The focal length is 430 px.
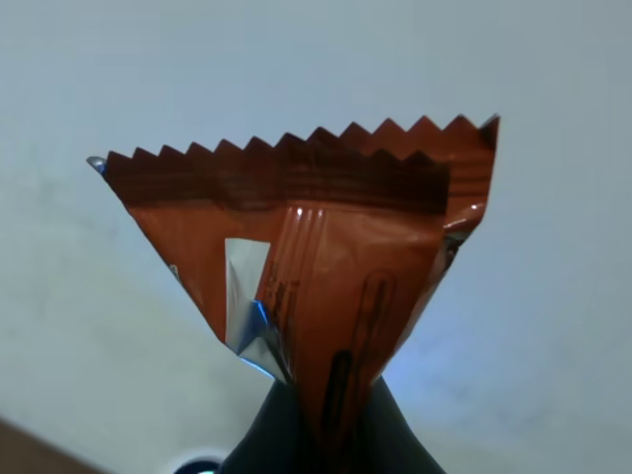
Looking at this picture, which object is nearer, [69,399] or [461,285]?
[461,285]

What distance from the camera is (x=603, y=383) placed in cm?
18.5

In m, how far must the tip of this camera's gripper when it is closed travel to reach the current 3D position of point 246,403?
0.144

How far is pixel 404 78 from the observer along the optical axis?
17.7 cm

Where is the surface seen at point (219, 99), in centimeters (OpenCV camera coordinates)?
(-4.4, -6.2, 19.4)

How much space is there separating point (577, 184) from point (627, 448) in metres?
0.123

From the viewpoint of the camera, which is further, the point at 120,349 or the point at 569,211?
the point at 120,349

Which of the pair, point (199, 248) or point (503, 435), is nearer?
point (199, 248)

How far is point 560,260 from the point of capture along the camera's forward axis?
17.8 centimetres

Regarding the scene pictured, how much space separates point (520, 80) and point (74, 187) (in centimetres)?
21.4

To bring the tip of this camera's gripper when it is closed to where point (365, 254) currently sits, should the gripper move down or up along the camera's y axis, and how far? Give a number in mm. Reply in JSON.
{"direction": "up", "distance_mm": 31}

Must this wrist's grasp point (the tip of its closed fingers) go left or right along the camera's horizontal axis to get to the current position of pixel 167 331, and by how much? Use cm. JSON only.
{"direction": "left", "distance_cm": 7.9}

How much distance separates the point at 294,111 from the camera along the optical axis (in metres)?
0.188

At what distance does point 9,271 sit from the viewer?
237mm

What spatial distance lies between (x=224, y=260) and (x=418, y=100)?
128 millimetres

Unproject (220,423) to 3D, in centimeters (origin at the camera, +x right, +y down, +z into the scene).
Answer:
(-5.1, 10.0, 23.0)

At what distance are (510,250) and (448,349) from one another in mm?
53

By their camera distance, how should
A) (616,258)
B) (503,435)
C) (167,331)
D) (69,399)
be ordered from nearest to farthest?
1. (616,258)
2. (503,435)
3. (167,331)
4. (69,399)

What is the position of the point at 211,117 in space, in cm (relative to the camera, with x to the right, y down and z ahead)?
(-4.8, -5.5, 19.6)

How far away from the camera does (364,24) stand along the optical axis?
177mm

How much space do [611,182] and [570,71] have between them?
0.047 metres

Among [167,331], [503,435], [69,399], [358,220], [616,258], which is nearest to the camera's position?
[358,220]

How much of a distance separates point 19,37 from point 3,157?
6.0cm

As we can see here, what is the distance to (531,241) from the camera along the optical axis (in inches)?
7.05

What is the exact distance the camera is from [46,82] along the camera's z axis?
20.9cm

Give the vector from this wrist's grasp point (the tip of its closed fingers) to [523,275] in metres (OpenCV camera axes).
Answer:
(0.088, -0.018, 0.088)

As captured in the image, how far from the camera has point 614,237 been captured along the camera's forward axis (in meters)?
0.172
